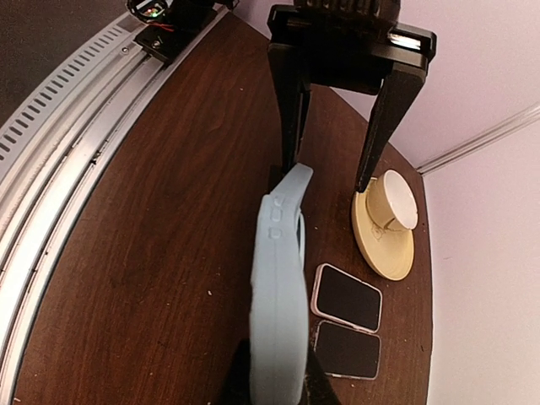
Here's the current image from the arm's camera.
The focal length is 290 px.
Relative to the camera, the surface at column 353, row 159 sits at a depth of 22.0 inches.
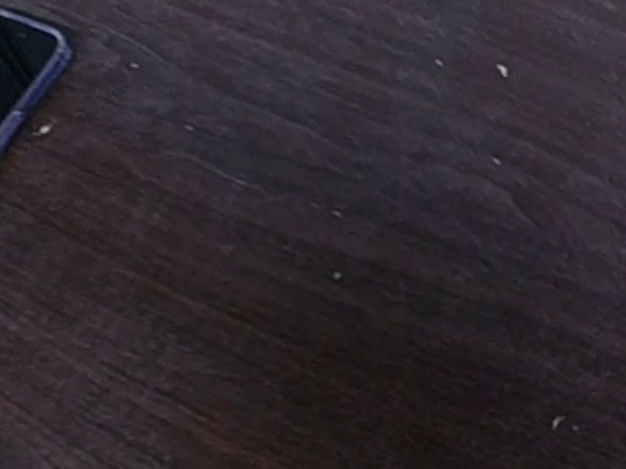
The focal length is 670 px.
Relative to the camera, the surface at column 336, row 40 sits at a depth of 12.7 inches.
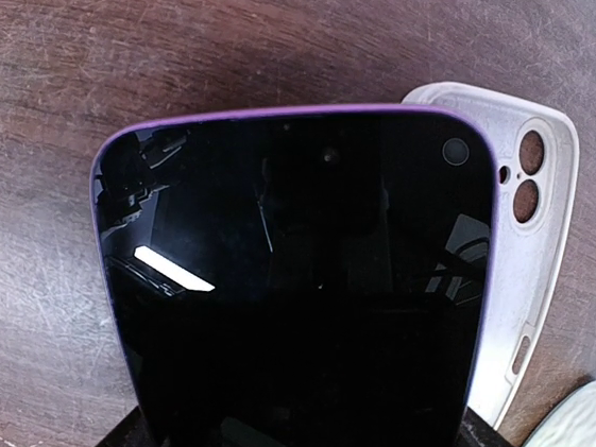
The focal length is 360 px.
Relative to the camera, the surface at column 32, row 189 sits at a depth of 3.0 inches.
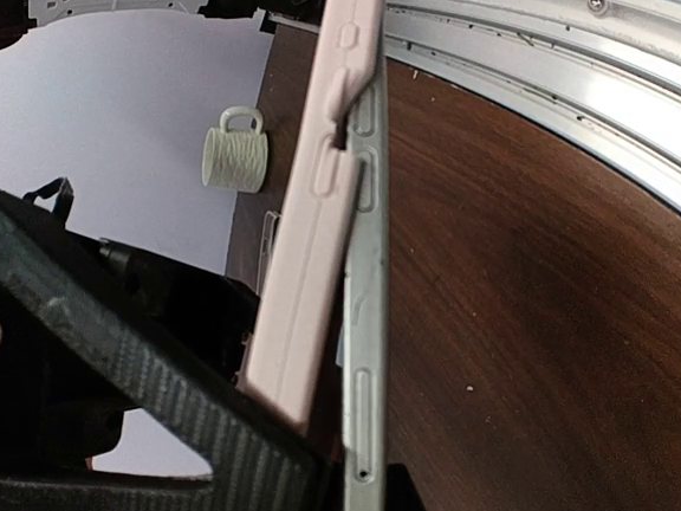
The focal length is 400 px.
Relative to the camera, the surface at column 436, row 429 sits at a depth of 10.1 inches.
